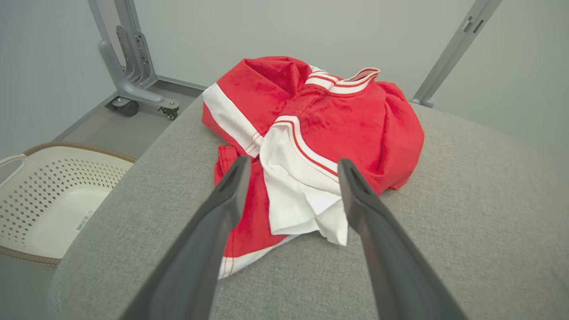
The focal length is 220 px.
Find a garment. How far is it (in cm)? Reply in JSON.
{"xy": [346, 120], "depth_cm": 26.4}
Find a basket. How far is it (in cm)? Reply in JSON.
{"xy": [57, 200], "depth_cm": 51.3}
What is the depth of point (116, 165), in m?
0.503
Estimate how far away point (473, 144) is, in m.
0.357
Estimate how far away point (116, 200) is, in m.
0.219
